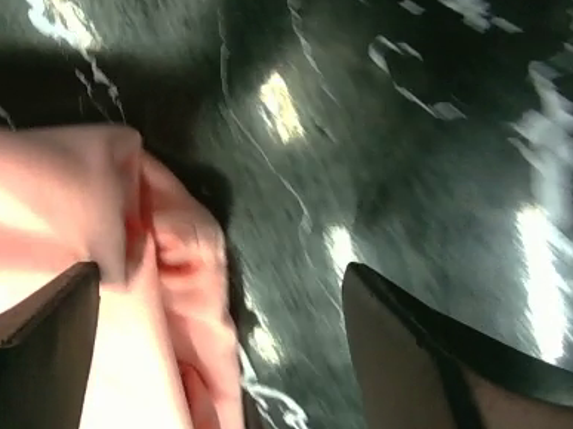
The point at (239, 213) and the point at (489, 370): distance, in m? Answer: 0.091 m
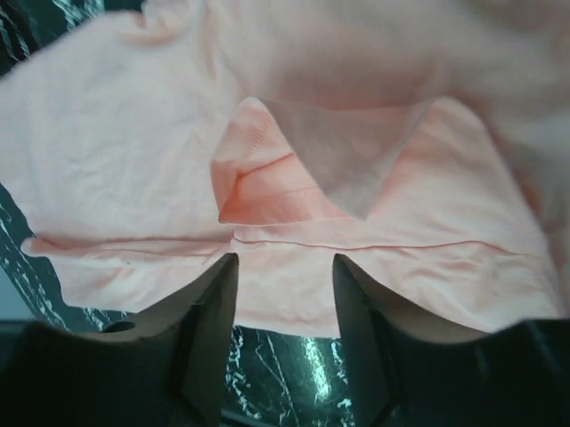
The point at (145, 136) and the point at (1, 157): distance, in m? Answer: 0.292 m
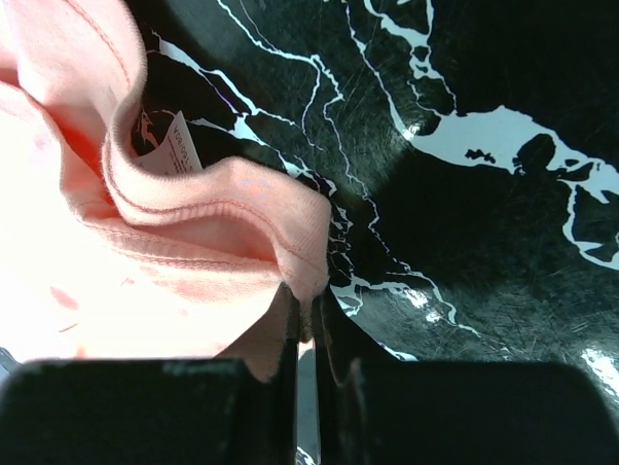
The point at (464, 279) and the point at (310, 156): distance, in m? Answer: 0.058 m
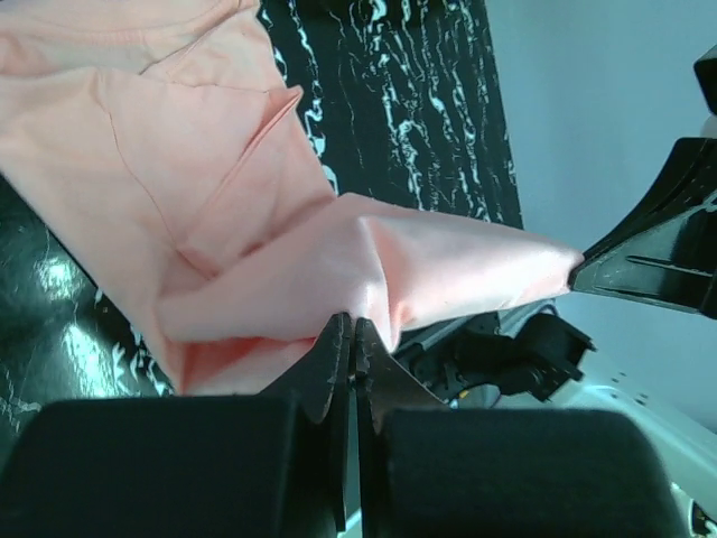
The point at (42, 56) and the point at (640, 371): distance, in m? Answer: 0.854 m
